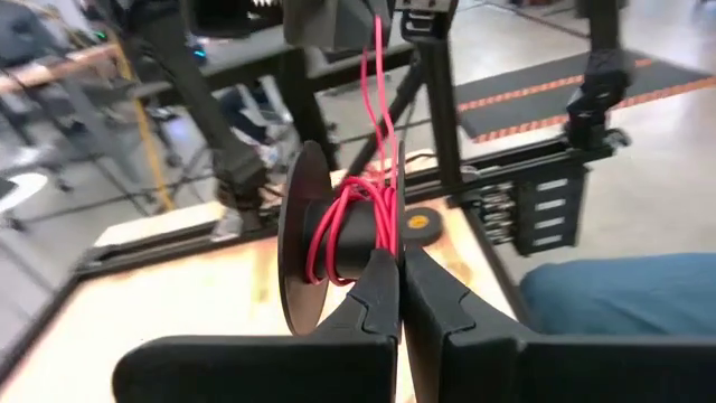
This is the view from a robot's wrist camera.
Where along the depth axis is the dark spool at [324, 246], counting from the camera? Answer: It's roughly 13.3 cm from the lens.
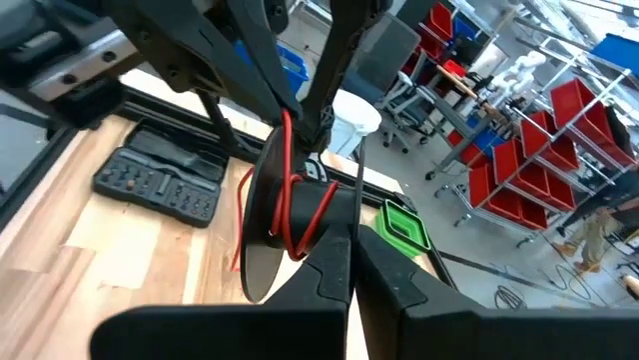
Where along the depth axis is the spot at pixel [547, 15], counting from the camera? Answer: It's roughly 467.9 cm from the lens.
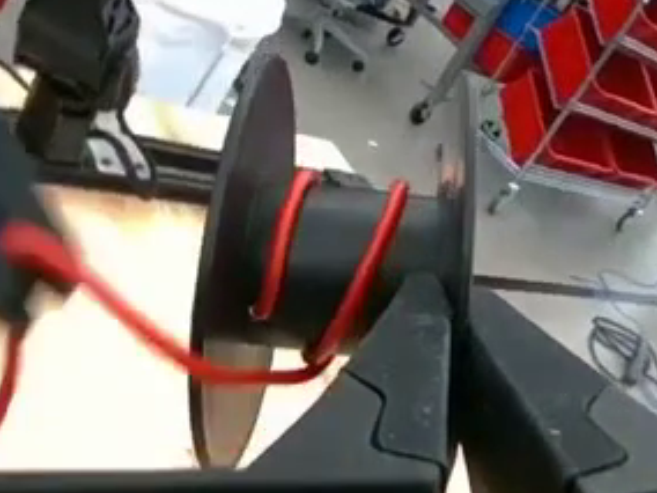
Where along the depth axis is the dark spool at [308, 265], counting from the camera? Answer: It's roughly 12.1 cm from the lens.
